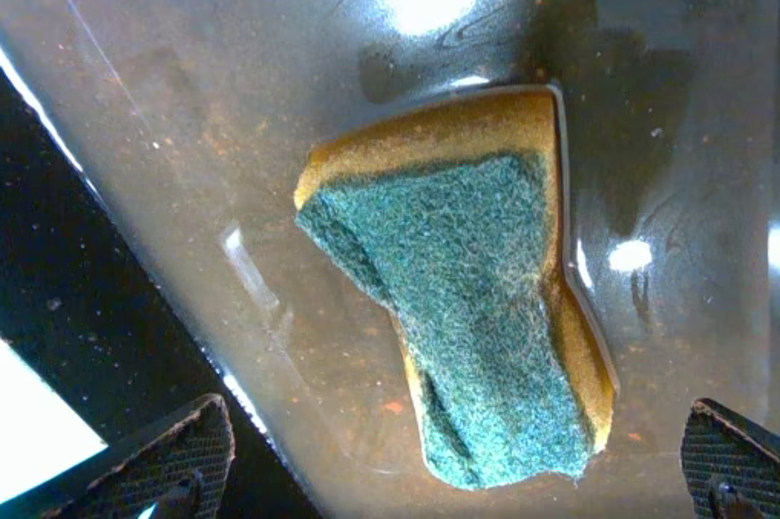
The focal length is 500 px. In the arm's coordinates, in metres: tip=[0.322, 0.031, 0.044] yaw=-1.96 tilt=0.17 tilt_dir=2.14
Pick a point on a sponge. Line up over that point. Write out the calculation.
Sponge: at (458, 274)
Going straight down, the gripper lands at: (461, 359)
Gap right in the picture ≈ -0.001 m
Gap up in the picture ≈ 0.022 m
Picture right, in the arm's axes = (cos(yaw), sin(yaw)) = (cos(-1.96), sin(-1.96)) = (-0.379, -0.925)
Picture up, in the arm's axes = (-sin(yaw), cos(yaw)) = (0.925, -0.379)
Move = gap right × picture right + gap up × picture up = -0.001 × (-0.379, -0.925) + 0.022 × (0.925, -0.379) = (0.021, -0.007) m
Target = tip + move = (0.322, 0.031) + (0.021, -0.007) = (0.343, 0.024) m
Length of the move = √(0.021² + (-0.007)²) = 0.022 m
Lined up before the move (within 0.02 m)? 0.022 ≥ 0.02, so no
